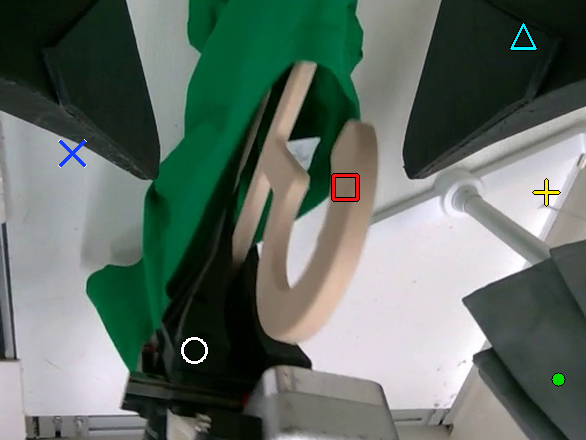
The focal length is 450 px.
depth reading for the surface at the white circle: 17.5 cm
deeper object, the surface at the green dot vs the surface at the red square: the surface at the green dot
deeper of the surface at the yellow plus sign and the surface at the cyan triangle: the surface at the yellow plus sign
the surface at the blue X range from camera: 46.6 cm
